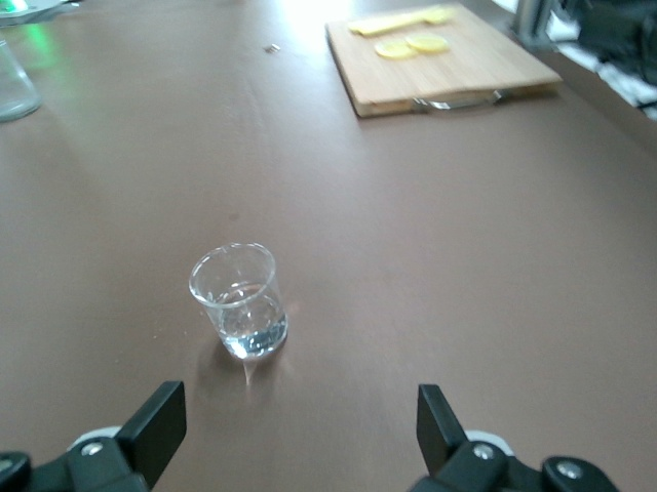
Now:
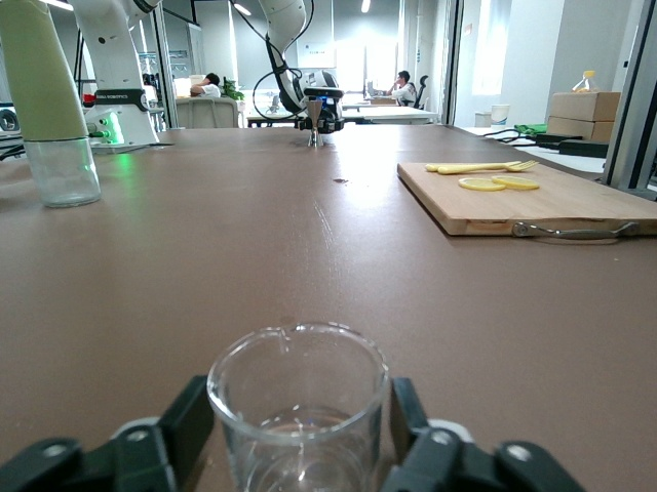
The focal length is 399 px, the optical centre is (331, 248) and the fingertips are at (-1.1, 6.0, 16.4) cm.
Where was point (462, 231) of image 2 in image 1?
[370, 112]
